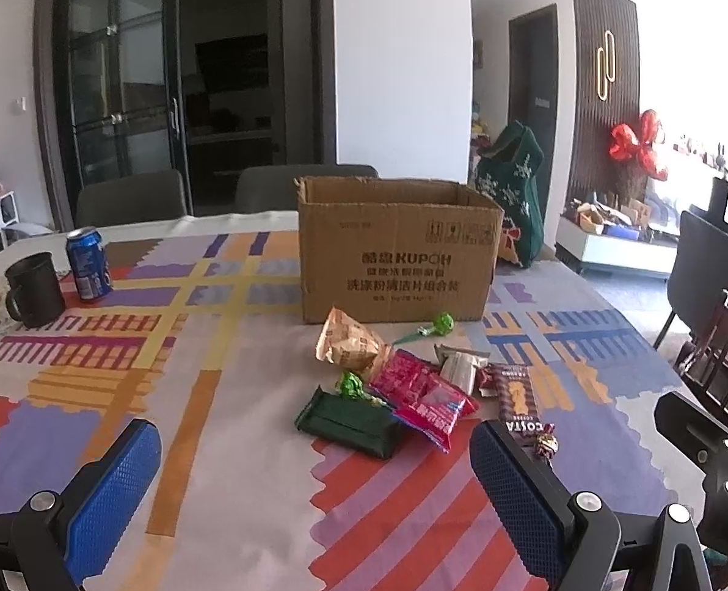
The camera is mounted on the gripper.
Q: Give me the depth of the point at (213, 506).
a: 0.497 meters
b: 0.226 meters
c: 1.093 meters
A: b
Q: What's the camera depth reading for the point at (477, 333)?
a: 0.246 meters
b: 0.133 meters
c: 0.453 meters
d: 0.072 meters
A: c
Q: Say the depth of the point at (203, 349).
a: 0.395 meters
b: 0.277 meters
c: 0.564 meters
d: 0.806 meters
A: a
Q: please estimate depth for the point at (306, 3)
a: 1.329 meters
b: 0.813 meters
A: a
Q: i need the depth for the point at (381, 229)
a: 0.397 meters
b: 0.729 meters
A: a
